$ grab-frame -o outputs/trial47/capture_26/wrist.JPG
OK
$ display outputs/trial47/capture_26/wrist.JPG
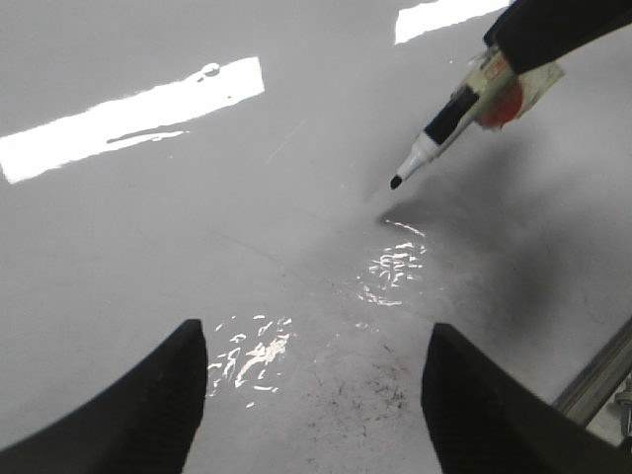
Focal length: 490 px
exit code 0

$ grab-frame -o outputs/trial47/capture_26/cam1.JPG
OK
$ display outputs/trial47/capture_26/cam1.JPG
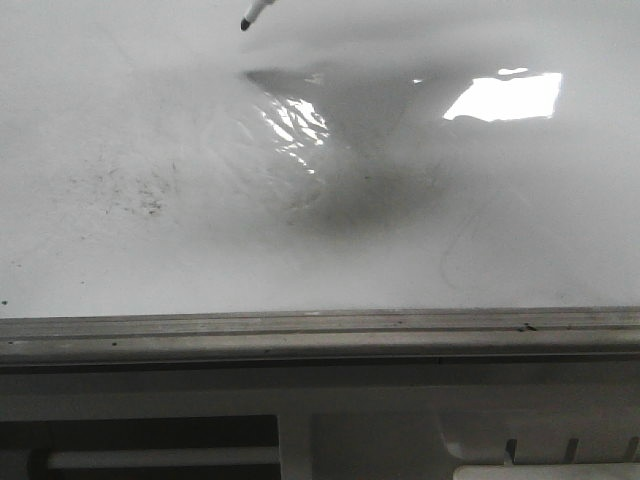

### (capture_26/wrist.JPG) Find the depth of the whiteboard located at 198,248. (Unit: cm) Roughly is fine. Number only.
22

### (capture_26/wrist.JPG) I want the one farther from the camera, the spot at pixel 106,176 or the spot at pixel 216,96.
spot at pixel 216,96

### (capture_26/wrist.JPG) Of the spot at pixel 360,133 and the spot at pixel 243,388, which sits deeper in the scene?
spot at pixel 360,133

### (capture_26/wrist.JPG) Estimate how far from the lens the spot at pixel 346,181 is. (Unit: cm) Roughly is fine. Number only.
26

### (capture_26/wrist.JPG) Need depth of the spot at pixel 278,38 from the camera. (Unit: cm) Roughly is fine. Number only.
28

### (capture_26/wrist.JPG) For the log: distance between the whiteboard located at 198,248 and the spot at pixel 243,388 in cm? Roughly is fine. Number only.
6

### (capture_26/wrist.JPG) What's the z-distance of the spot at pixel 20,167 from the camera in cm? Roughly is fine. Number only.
20

